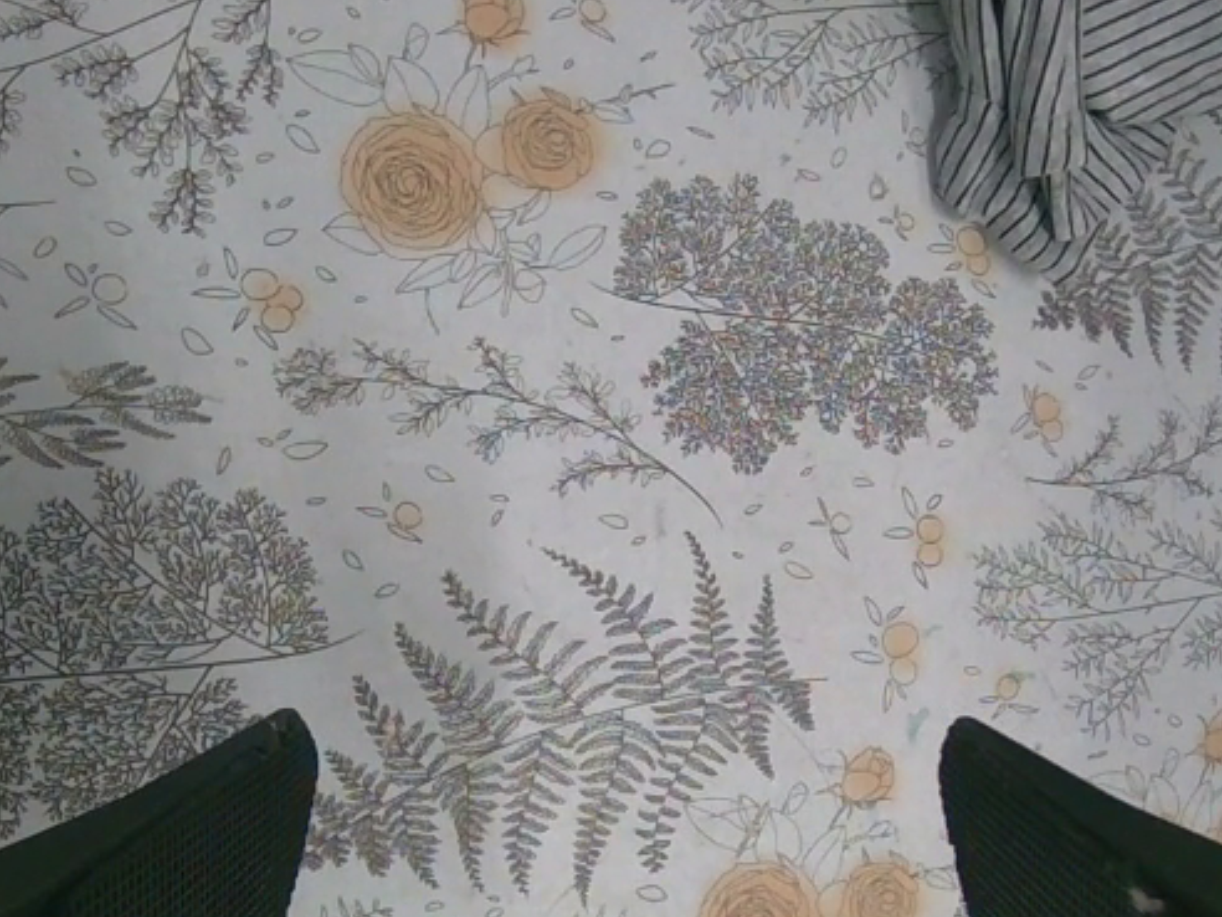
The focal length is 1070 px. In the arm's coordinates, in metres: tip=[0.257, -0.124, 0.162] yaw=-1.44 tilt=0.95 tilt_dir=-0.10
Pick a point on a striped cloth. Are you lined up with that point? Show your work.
Striped cloth: pixel (1091, 65)
Going straight down, the gripper lands at: (472, 687)
Error right in the image ≈ 0.196 m
Error up in the image ≈ 0.199 m
Image right, in the arm's axes = (cos(yaw), sin(yaw)) = (cos(-1.44), sin(-1.44)) = (0.130, -0.991)
Image up, in the arm's axes = (-sin(yaw), cos(yaw)) = (0.991, 0.130)
Move = error right * image right + error up * image up = 0.196 * (0.130, -0.991) + 0.199 * (0.991, 0.130) = (0.223, -0.168) m
New position = tip + move = (0.257, -0.124) + (0.223, -0.168) = (0.480, -0.292) m
Length of the move = sqrt(0.223^2 + (-0.168)^2) = 0.279 m
Lined up (within 0.02 m)? 0.279 >= 0.02, so no
